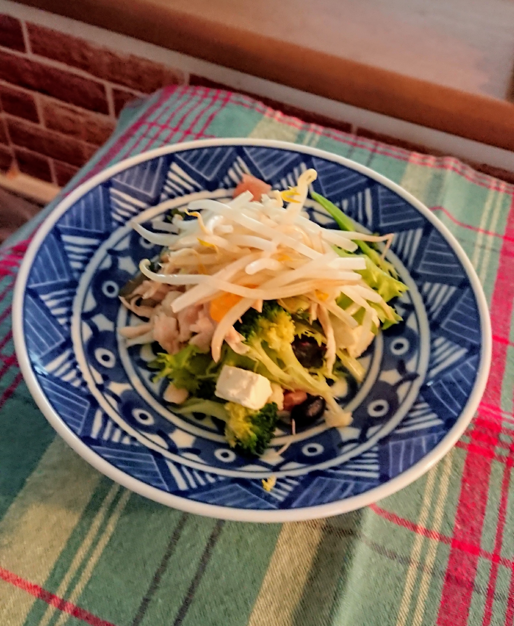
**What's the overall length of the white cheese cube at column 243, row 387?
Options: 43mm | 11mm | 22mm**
22mm

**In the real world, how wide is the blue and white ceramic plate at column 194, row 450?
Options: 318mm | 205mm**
205mm

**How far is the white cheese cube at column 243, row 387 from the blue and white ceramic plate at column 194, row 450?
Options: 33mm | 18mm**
33mm

